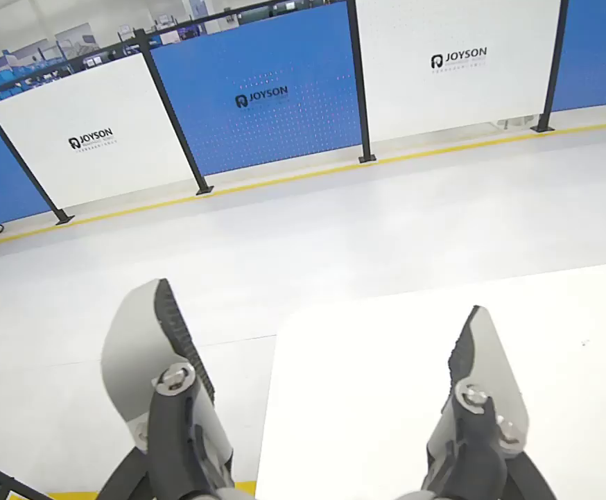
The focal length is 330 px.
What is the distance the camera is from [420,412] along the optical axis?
1.081ft

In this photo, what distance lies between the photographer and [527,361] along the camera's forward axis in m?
0.351

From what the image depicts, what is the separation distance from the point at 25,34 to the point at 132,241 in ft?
10.723

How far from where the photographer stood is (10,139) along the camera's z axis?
9.304 feet

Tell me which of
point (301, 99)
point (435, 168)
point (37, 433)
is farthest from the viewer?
point (301, 99)

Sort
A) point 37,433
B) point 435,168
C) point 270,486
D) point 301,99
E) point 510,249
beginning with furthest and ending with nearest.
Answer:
point 301,99
point 435,168
point 510,249
point 37,433
point 270,486

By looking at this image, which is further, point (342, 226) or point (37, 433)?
point (342, 226)

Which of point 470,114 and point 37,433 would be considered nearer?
point 37,433

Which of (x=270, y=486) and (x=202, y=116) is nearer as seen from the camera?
(x=270, y=486)

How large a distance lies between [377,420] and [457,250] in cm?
154.8

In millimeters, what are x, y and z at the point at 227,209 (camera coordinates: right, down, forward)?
(-566, -302, 2622)

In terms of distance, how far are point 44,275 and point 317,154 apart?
2.261 meters

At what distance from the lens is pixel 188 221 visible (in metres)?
2.612

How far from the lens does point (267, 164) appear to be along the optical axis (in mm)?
3055

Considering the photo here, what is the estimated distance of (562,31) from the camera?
7.847 ft

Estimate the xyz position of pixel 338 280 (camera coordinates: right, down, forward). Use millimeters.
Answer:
(179, 155, 1691)

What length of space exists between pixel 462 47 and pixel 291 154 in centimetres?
148.7

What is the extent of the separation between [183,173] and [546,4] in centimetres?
299.3

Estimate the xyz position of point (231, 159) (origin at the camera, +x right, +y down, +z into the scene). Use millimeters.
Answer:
(-599, -754, 2991)

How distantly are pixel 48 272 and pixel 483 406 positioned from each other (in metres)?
2.937

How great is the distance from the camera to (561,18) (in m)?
2.354

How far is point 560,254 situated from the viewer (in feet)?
4.963

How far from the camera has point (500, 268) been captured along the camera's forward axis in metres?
1.524
